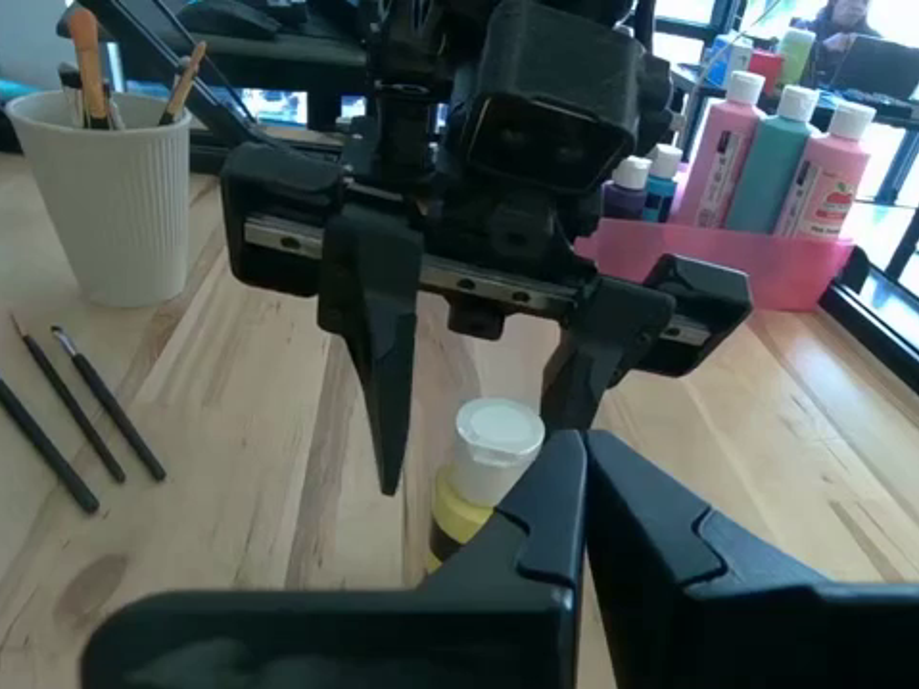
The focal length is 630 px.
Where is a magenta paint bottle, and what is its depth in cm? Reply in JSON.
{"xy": [735, 118], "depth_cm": 52.1}
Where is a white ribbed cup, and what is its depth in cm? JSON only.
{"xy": [108, 173], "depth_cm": 32.8}
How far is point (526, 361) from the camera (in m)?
0.394
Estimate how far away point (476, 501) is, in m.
0.188
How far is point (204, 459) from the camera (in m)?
0.282
